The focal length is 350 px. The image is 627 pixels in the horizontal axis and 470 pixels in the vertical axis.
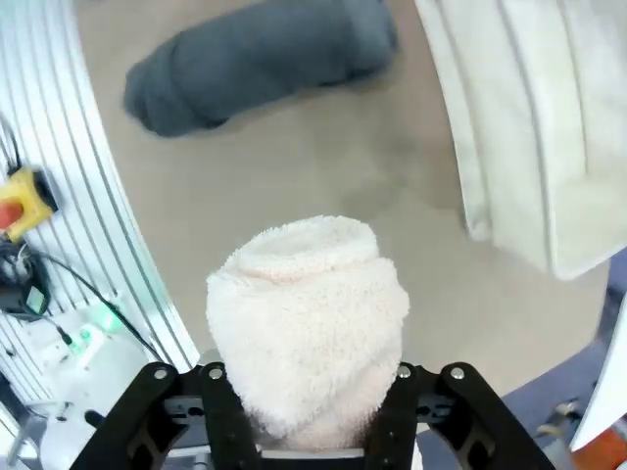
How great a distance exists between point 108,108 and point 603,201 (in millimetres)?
520

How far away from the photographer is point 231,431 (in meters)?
0.08

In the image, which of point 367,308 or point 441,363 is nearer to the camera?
point 367,308

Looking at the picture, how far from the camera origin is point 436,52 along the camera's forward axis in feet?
0.93

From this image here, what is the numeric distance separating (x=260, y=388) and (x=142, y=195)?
10.37 inches

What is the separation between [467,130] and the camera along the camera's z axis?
0.30m

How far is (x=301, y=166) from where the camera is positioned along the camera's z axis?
0.31 meters

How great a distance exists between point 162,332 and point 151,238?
9.75 inches

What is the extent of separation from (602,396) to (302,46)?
0.94m

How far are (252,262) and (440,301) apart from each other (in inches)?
12.57

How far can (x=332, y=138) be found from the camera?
0.995 feet

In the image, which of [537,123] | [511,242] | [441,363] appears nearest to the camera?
[537,123]

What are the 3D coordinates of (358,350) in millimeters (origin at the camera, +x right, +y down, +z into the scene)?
(12, 30, 95)

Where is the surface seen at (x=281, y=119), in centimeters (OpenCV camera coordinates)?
(-2.8, -10.5, 29.2)

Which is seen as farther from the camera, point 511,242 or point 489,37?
point 511,242

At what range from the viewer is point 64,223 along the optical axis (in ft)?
1.41

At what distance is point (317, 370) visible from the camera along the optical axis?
91 millimetres

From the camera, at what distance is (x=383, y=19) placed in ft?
0.69

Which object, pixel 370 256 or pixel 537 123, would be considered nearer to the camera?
pixel 370 256

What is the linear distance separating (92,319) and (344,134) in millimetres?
461

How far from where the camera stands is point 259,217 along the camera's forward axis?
318 mm

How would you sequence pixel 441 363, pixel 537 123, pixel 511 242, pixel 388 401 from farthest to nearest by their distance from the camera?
1. pixel 441 363
2. pixel 511 242
3. pixel 537 123
4. pixel 388 401

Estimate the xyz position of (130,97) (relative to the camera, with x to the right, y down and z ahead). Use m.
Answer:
(-0.131, -0.103, 0.216)
